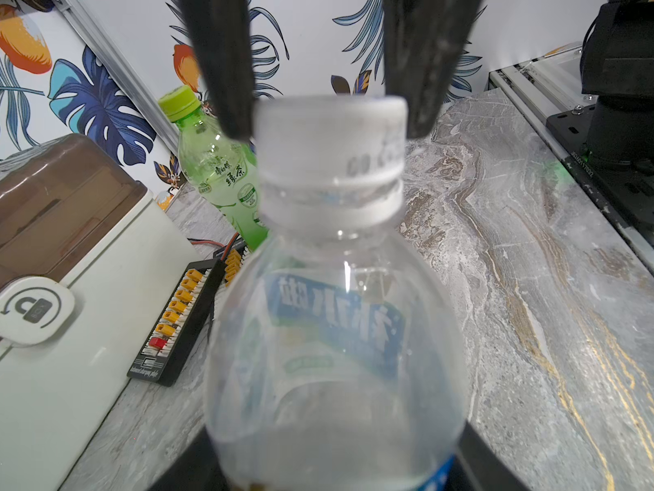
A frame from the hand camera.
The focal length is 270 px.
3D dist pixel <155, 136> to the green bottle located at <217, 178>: 579 mm.
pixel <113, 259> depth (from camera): 320 mm.
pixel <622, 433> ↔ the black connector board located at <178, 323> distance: 404 mm.
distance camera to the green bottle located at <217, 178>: 258 mm.
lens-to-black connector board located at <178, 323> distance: 343 mm.
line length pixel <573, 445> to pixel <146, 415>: 375 mm.
